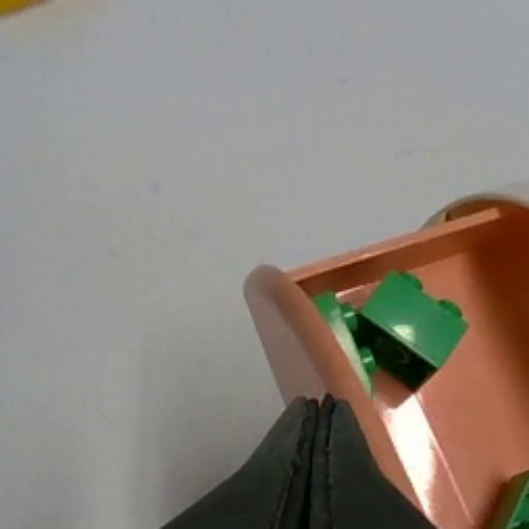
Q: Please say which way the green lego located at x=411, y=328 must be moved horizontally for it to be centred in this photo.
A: left
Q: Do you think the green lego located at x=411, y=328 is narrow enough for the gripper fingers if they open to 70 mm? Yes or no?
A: yes
